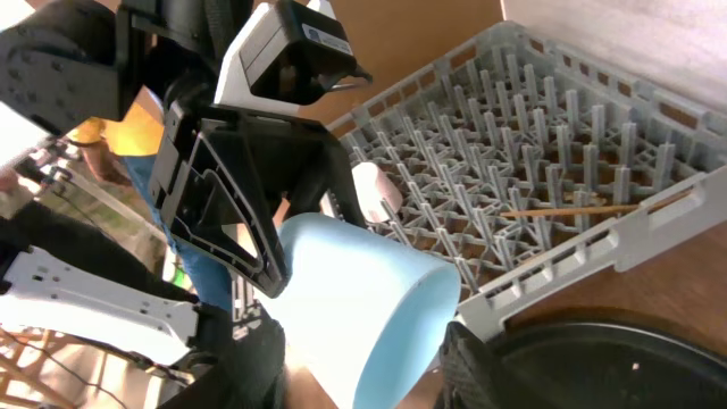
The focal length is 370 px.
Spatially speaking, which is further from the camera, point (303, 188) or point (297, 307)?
point (303, 188)

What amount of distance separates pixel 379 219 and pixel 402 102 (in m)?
0.282

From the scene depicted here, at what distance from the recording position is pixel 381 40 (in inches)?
33.02

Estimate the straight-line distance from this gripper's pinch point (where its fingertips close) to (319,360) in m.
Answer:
0.063

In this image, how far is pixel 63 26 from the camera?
0.216 metres

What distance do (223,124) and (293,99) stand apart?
0.042 metres

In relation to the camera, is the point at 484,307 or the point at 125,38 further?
the point at 484,307

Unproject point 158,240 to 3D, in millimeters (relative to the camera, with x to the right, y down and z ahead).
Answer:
(-1600, 294, 2908)

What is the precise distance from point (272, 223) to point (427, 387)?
0.388 meters

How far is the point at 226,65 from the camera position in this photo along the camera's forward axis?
0.191m

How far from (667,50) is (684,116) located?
0.441 feet

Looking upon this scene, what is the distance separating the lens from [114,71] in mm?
220

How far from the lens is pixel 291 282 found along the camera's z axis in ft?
0.537

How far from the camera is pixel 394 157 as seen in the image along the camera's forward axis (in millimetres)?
674

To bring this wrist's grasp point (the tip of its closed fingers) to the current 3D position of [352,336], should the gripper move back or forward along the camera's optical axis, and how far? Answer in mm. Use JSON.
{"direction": "forward", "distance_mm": 42}

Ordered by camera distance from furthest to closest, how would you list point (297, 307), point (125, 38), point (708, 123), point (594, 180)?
point (594, 180)
point (708, 123)
point (125, 38)
point (297, 307)

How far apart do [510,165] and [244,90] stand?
0.500m

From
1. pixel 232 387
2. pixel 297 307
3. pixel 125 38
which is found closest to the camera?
pixel 232 387

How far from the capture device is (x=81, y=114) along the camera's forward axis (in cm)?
23.2

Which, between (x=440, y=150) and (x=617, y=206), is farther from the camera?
(x=440, y=150)

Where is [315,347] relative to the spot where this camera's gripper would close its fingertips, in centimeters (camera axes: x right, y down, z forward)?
(-1.8, 2.4, 5.6)

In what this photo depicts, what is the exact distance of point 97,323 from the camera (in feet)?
1.293

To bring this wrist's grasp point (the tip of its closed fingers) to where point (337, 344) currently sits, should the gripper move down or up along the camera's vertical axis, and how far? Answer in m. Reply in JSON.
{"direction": "down", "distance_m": 0.019}

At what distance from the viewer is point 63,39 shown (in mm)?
210

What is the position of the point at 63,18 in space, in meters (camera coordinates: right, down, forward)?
(-0.181, -0.113, 0.223)

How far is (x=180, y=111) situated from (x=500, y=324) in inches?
16.20

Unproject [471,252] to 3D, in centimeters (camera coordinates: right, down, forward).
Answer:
(16.5, 7.3, 54.5)
